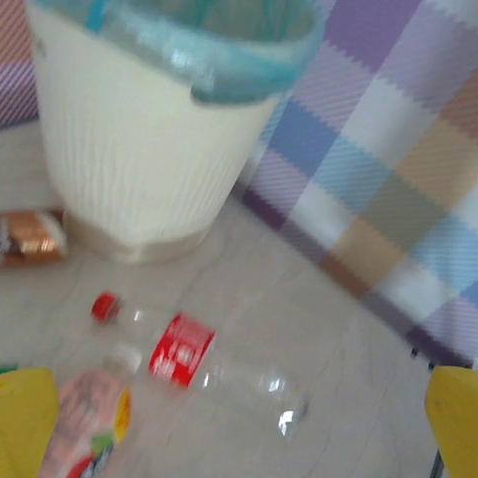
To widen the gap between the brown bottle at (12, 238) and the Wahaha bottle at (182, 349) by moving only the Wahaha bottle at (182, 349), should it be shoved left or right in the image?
right

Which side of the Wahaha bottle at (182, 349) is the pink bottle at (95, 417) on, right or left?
left

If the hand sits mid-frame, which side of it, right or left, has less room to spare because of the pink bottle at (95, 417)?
left

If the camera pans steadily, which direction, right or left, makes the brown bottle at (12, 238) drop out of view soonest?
right

